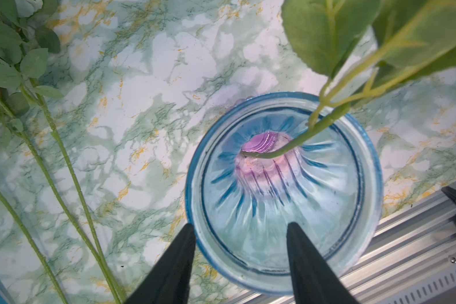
To be level with the stem at pixel [10, 209], the gripper must still advance 15.1 centimetres.
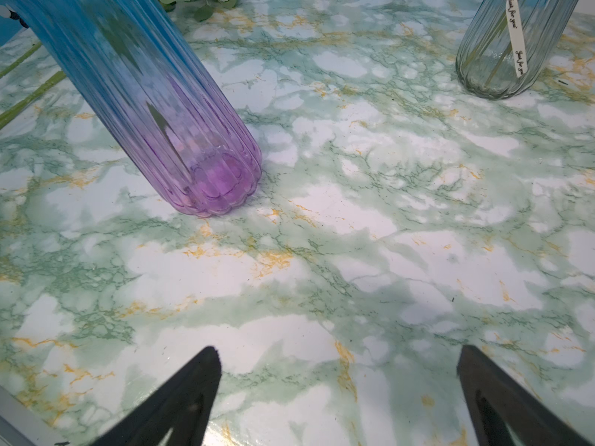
To be level with the vase at pixel [119, 48], the gripper must still advance 10.9 centimetres.
